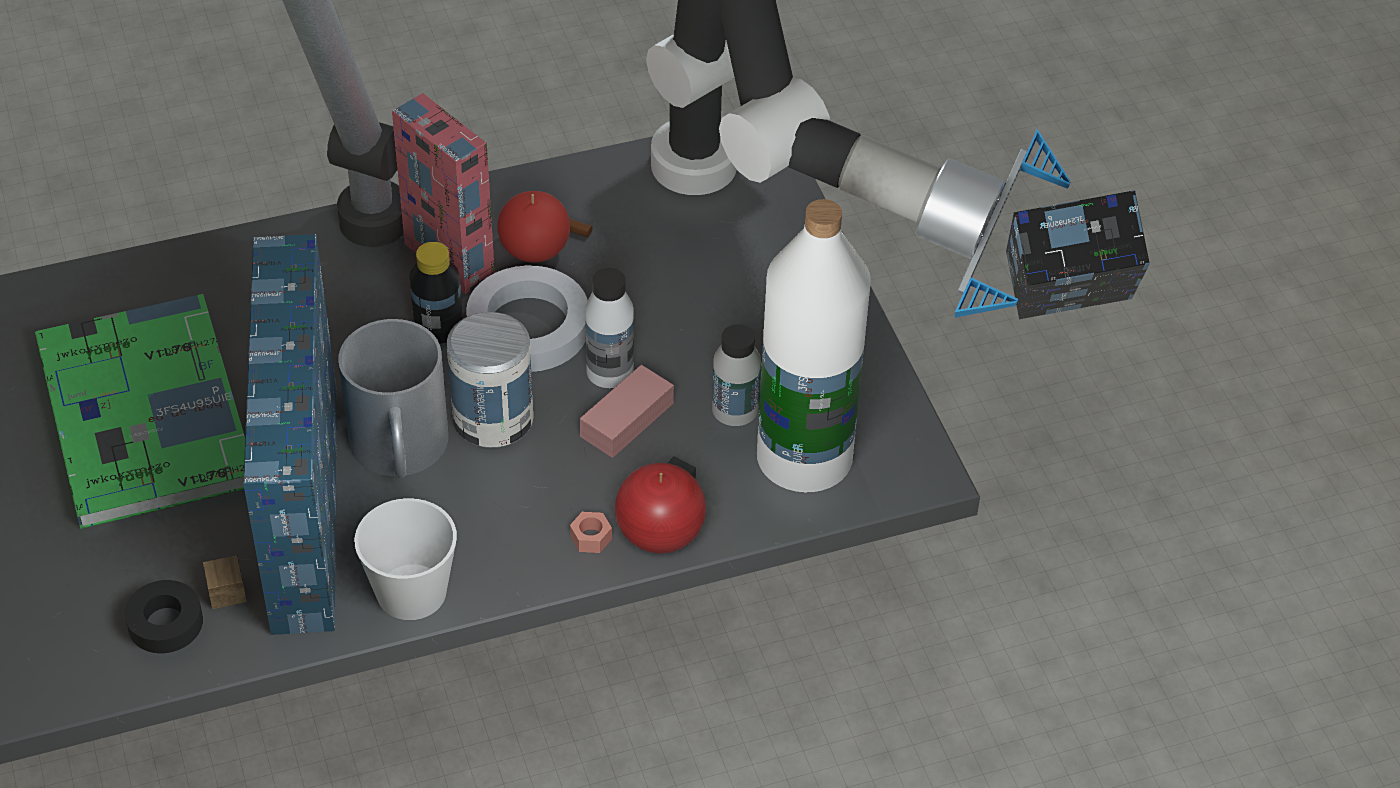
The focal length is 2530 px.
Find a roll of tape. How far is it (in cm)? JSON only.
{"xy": [168, 632], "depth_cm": 214.1}
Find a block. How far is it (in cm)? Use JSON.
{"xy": [626, 411], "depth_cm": 230.4}
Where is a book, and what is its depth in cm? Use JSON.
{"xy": [143, 410], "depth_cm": 230.5}
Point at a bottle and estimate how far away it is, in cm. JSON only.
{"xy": [609, 329], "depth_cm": 229.7}
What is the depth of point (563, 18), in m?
3.747
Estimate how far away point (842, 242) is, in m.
2.094
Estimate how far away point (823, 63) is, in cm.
369.2
